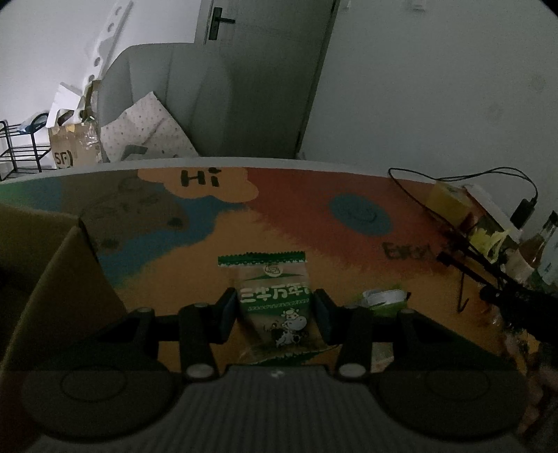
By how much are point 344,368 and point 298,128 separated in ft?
6.441

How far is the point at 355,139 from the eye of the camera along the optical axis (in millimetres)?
1265

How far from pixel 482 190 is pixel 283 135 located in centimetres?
155.6

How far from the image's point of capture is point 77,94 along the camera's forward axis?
3.268 feet

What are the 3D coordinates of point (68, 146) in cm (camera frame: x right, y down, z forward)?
(-124.1, -51.7, 112.5)

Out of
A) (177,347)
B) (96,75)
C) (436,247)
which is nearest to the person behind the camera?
(177,347)

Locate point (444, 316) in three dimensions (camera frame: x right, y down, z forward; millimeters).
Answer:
(179, 90, 224)

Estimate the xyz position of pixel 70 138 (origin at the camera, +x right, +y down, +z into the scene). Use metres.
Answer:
(-1.210, -0.558, 1.098)

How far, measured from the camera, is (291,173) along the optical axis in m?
0.377

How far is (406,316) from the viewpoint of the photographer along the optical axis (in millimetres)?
89

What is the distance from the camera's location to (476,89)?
555 mm

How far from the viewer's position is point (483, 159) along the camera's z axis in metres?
0.594

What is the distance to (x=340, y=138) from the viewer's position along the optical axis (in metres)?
1.406

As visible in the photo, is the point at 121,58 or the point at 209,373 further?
the point at 121,58

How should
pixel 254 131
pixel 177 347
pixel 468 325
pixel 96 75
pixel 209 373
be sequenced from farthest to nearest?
pixel 254 131
pixel 96 75
pixel 468 325
pixel 177 347
pixel 209 373

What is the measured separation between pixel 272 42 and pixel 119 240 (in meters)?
1.672

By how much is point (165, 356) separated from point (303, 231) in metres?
0.189

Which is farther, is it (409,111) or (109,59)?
(109,59)

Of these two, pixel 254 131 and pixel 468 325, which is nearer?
pixel 468 325

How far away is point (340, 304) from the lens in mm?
218

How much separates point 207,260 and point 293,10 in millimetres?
1754

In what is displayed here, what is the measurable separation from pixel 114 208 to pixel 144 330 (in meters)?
0.226

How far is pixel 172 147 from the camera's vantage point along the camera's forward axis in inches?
29.67
